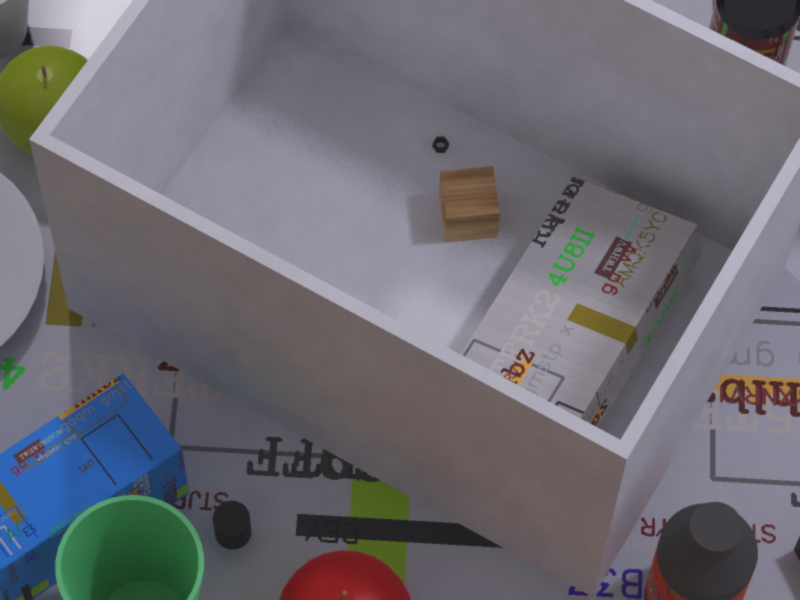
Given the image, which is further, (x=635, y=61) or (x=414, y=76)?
(x=414, y=76)

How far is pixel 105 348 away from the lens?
1641 mm

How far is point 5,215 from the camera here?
5.470 feet

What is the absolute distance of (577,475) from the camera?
1.430m

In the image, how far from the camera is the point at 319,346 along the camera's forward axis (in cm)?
147.7

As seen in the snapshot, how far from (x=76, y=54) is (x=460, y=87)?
0.249 metres

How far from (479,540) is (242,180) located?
29.0 centimetres

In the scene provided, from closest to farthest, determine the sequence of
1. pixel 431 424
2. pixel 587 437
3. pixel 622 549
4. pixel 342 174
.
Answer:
pixel 587 437 < pixel 431 424 < pixel 622 549 < pixel 342 174

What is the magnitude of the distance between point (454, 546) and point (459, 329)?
145 mm

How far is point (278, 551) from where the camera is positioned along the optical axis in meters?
1.583

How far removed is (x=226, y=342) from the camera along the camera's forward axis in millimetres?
1551

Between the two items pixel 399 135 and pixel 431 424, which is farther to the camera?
pixel 399 135

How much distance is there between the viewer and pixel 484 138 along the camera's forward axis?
67.22 inches

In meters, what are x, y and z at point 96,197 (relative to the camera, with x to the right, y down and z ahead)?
(-0.172, -0.058, 1.472)

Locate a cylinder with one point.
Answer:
(232, 525)

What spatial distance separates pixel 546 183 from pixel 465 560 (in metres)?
0.266

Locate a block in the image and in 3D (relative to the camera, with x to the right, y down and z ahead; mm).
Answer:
[469,204], at (44, -61, 1647)

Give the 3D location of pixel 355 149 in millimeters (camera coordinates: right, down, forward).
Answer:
(-29, -99, 1702)

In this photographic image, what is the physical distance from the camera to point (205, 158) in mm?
1698
